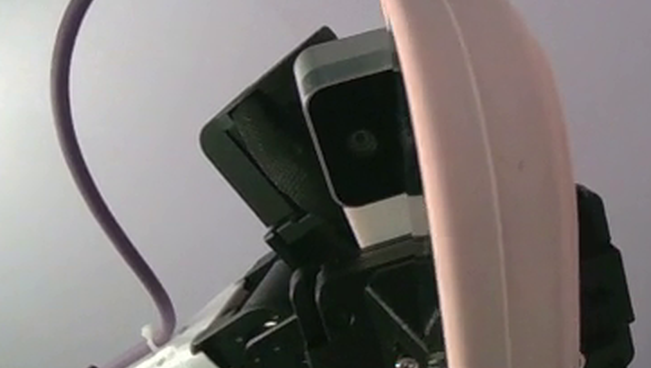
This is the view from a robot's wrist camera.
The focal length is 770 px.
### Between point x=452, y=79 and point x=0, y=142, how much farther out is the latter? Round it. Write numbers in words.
Seventy-seven centimetres.

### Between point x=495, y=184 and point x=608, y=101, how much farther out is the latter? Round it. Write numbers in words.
Seventy-three centimetres.

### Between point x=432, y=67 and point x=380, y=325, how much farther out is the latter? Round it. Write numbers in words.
Sixteen centimetres.

